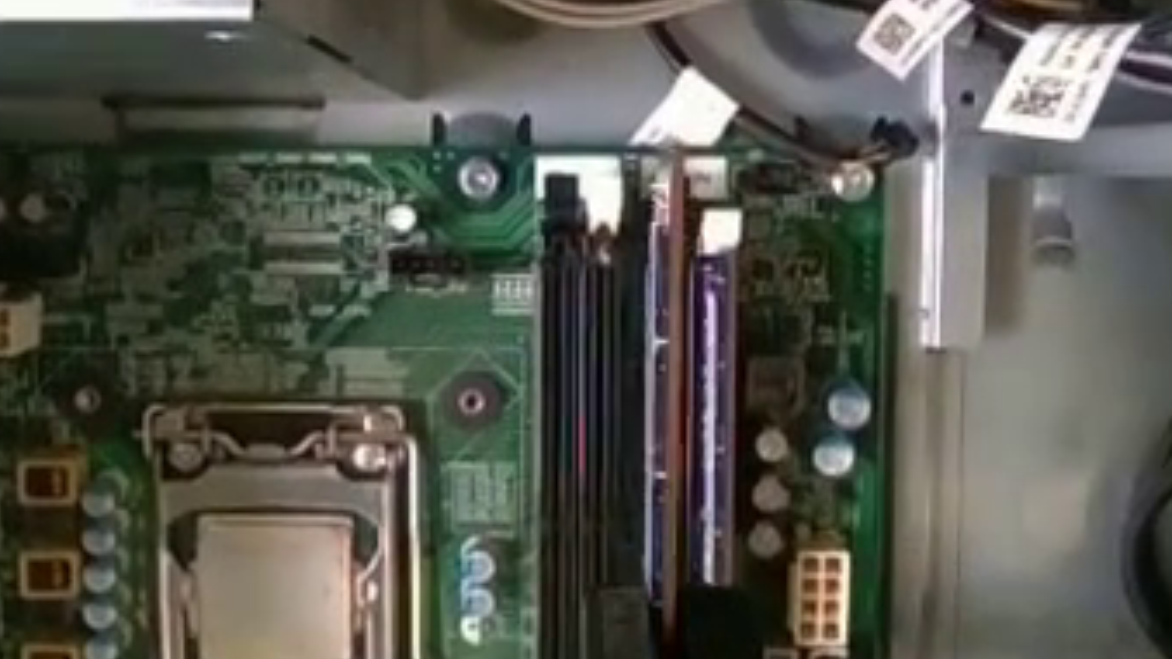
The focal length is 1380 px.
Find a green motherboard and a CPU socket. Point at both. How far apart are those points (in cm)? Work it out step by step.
Green motherboard: pixel (109, 473), depth ≈ 26.5 cm
CPU socket: pixel (286, 501), depth ≈ 26.6 cm
Offset across the image ≈ 3.5 cm
Depth offset = 26.6 − 26.5 = 0.1 cm
Total distance = √(offset across the image² + depth offset²) = √(3.5² + 0.1²) = 3.5 cm
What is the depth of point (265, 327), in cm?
26.7
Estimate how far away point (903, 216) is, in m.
0.275
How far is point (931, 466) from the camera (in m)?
0.287
